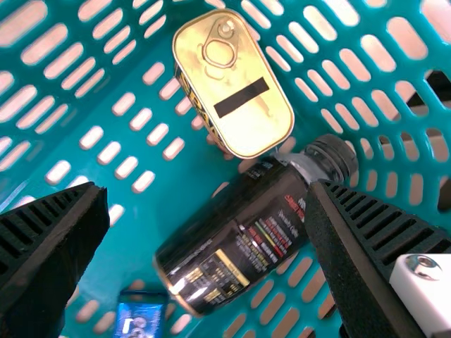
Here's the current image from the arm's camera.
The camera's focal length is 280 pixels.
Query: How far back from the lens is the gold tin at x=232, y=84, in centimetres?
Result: 19.2cm
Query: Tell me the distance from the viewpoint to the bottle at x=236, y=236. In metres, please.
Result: 0.181m
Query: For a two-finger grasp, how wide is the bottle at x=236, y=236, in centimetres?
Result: 6.8cm
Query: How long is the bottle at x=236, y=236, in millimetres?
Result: 163mm
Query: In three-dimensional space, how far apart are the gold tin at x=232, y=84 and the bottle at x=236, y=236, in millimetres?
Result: 104mm
